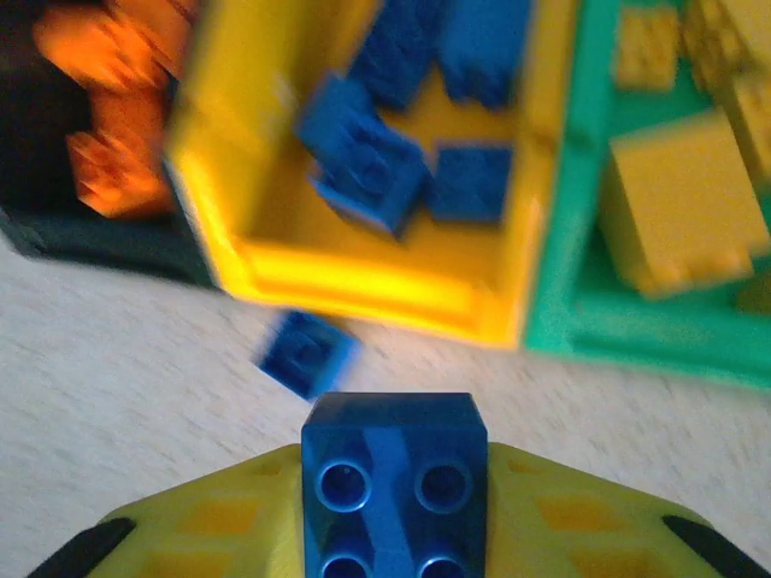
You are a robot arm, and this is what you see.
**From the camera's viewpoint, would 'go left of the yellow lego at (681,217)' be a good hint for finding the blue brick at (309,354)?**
Yes

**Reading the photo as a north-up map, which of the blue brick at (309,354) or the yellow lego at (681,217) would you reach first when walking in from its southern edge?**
The blue brick

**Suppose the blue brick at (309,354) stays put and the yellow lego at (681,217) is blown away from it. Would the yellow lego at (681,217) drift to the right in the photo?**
Yes

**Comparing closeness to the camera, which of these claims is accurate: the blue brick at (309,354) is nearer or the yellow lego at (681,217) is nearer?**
The yellow lego is nearer

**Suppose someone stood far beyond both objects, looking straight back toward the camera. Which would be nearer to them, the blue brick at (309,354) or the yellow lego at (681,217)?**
The blue brick

